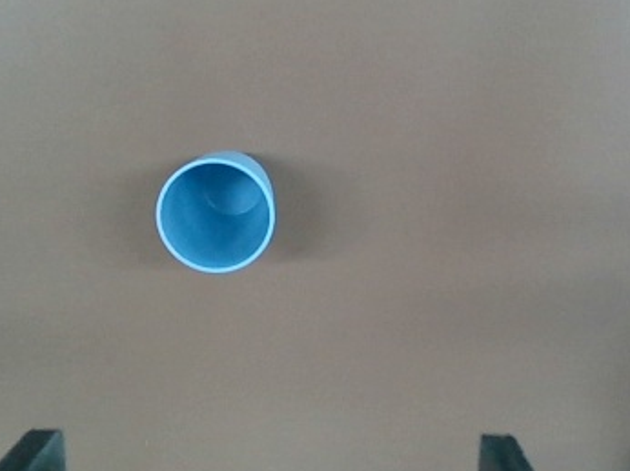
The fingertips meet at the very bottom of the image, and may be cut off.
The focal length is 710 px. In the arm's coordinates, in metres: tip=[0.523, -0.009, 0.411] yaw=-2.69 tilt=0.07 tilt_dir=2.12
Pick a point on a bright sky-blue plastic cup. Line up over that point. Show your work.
Bright sky-blue plastic cup: pixel (217, 202)
Where the gripper would land: (303, 177)
Gap right in the picture ≈ -0.069 m
Gap up in the picture ≈ -0.018 m
Picture right, in the arm's axes = (cos(yaw), sin(yaw)) = (cos(-2.69), sin(-2.69)) = (-0.900, -0.436)
Picture up, in the arm's axes = (-sin(yaw), cos(yaw)) = (0.436, -0.900)
Move = gap right * picture right + gap up * picture up = -0.069 * (-0.900, -0.436) + (-0.018) * (0.436, -0.900) = (0.054, 0.046) m
New position = tip + move = (0.523, -0.009) + (0.054, 0.046) = (0.577, 0.037) m
Distance to move = sqrt(0.054^2 + 0.046^2) = 0.071 m
Lined up before moving (within 0.02 m)? 0.071 >= 0.02, so no
